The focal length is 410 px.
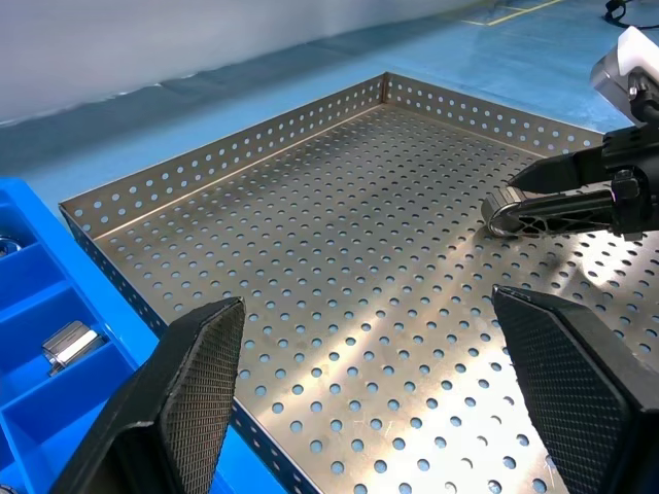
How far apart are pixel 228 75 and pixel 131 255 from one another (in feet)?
1.31

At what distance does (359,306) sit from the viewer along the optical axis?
10.84 inches

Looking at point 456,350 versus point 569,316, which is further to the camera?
point 456,350

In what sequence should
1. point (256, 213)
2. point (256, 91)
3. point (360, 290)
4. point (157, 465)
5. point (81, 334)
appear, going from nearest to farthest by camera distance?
point (157, 465)
point (81, 334)
point (360, 290)
point (256, 213)
point (256, 91)

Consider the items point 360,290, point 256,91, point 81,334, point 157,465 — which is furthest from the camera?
point 256,91

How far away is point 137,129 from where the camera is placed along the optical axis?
47.6 cm

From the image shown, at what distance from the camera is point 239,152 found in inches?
15.73

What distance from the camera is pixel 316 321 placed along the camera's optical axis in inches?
10.43

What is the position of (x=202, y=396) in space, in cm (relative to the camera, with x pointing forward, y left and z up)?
(7.4, 2.4, -2.7)

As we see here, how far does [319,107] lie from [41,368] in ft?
1.17

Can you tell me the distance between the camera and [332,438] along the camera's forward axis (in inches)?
8.20

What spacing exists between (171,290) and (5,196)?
121 mm

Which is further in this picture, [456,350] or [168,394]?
[456,350]

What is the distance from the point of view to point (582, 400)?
6.9cm

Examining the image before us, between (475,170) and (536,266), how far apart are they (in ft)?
0.47

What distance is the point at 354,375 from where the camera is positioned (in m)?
0.24

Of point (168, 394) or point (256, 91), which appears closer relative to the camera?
point (168, 394)

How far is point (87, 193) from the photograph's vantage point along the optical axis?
309 mm

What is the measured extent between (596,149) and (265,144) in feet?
0.95

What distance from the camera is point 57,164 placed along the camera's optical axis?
0.41m

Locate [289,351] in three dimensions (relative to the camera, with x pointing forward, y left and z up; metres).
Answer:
(0.248, 0.025, -0.062)

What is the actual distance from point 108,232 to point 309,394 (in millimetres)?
223

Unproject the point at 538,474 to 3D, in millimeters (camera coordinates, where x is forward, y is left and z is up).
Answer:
(198, -102, -111)
